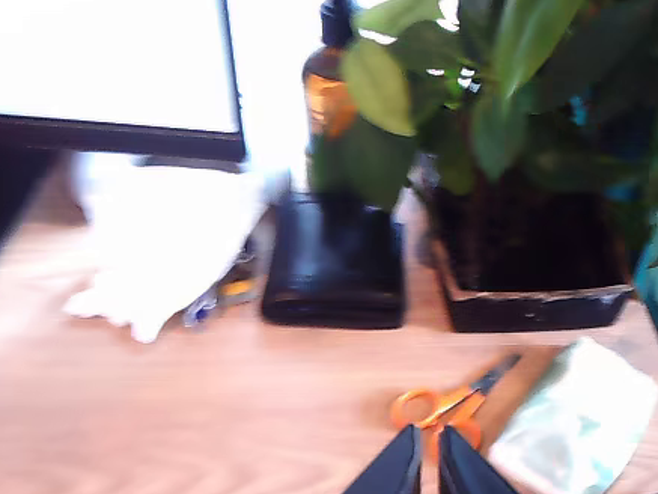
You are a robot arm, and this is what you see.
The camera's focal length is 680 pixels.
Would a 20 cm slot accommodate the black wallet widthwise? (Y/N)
Y

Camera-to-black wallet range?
45.1 cm

